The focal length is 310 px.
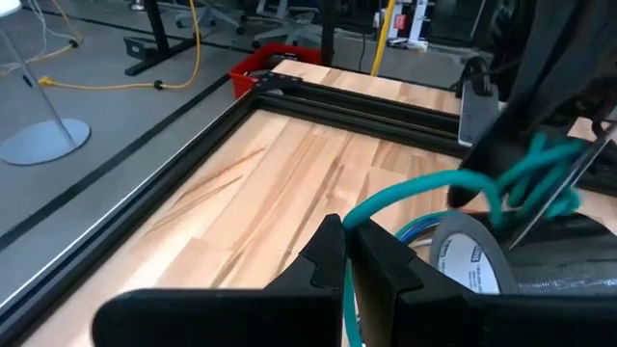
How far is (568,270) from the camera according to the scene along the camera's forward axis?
0.164 m

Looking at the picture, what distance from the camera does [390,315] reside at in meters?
0.061

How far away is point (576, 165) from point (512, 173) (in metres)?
0.022

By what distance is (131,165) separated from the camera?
5.042 feet

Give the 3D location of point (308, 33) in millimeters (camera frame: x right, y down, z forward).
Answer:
(-21, -1184, 2569)

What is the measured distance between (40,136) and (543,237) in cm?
219.1

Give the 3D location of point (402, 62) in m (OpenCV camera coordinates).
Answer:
(0.745, -0.937, 2.548)

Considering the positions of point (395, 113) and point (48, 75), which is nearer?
point (395, 113)

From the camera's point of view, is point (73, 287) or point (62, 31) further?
point (62, 31)

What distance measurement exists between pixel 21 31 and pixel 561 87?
13.087ft

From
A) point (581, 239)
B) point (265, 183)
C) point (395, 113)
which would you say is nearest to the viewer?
point (581, 239)

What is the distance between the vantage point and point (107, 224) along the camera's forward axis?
282 millimetres

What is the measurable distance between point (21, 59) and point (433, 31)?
9.650ft

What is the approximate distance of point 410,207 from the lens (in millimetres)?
329

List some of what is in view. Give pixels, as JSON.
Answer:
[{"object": "cord", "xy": [413, 187]}]

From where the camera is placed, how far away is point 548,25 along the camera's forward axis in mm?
134

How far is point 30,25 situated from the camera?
2.881m

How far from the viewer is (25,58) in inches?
94.43
